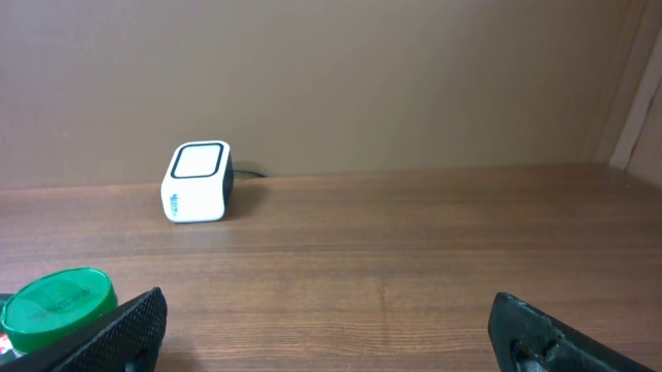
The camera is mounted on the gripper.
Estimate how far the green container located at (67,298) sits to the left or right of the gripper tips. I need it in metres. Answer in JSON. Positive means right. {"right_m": -0.196}
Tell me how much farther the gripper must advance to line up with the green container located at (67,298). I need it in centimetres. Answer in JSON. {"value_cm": 11.8}
